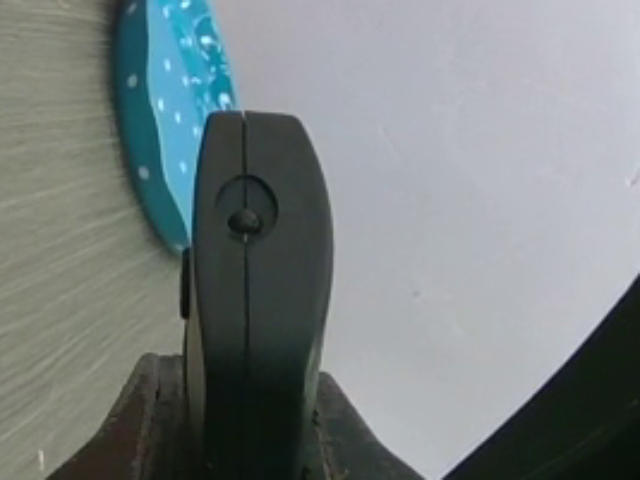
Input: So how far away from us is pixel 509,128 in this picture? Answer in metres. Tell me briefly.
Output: The distance from the camera to pixel 509,128 is 0.721 m.
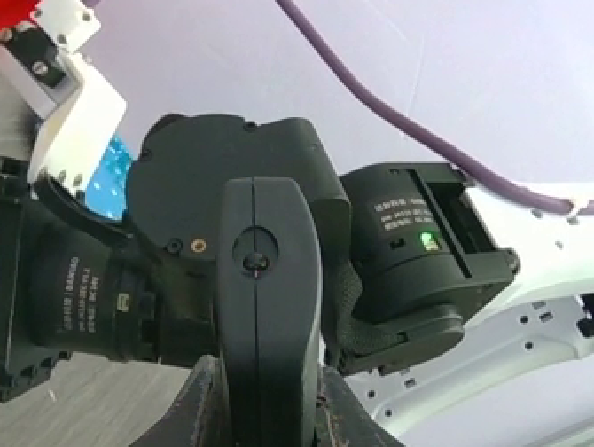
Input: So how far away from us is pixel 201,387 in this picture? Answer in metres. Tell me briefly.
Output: The distance from the camera to pixel 201,387 is 0.118 m.
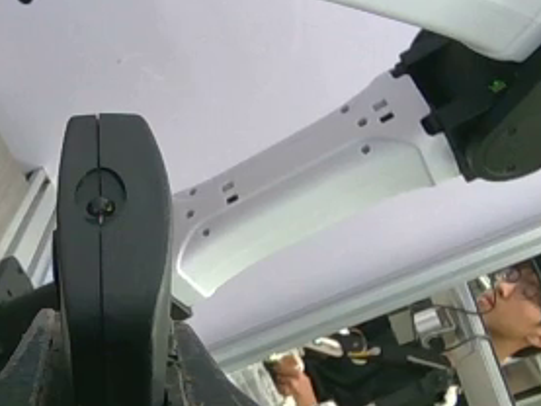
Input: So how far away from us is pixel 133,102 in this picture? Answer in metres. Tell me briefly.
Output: The distance from the camera to pixel 133,102 is 0.794 m.
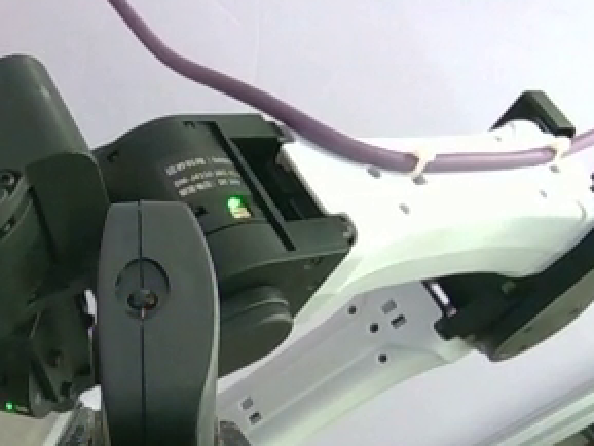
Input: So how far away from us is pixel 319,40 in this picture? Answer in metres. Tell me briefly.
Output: The distance from the camera to pixel 319,40 is 0.818 m.
